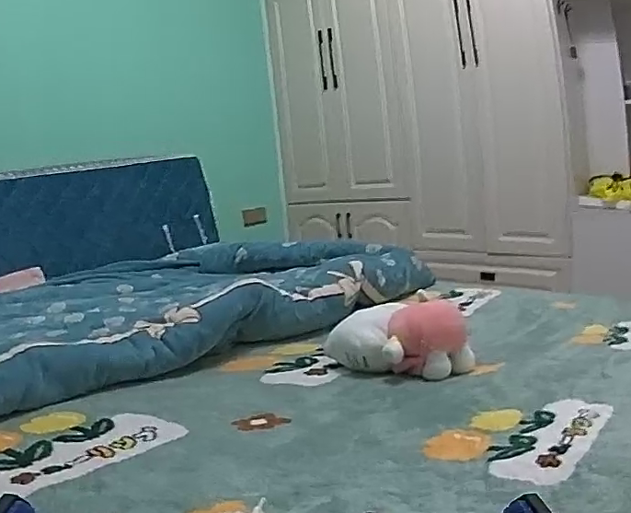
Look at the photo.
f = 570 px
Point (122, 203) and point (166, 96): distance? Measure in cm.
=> approximately 61.2 cm
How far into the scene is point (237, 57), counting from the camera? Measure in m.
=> approximately 2.950 m
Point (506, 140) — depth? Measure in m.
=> approximately 2.353 m
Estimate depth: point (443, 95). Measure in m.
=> approximately 2.505 m
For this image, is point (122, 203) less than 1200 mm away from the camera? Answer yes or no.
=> no
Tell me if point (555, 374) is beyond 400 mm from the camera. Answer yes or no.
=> yes
